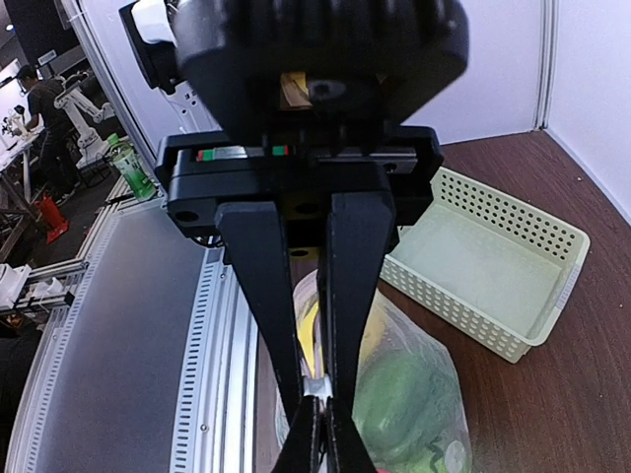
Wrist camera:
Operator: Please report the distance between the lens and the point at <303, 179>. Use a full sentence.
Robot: The depth of the point at <303, 179> is 9.9 cm.
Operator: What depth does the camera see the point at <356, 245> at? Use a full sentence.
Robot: From where the picture was taken, the point at <356, 245> is about 9.8 cm away.
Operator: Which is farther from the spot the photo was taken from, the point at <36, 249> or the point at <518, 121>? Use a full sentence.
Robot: Of the point at <36, 249> and the point at <518, 121>, the more remote from the camera is the point at <36, 249>.
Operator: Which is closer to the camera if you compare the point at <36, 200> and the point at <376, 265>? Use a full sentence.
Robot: Of the point at <36, 200> and the point at <376, 265>, the lower depth value goes to the point at <376, 265>.
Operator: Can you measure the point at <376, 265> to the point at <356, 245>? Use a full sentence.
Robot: The distance separating the point at <376, 265> and the point at <356, 245> is roughly 0.8 cm.
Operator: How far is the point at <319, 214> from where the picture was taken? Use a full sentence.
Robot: The point at <319, 214> appears at a camera distance of 11.1 cm.
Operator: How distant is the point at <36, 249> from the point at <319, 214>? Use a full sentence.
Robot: Going straight from the point at <319, 214> to the point at <36, 249> covers 361.0 cm.
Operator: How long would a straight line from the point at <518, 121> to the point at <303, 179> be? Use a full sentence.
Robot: From the point at <518, 121> to the point at <303, 179> it is 85.6 cm.
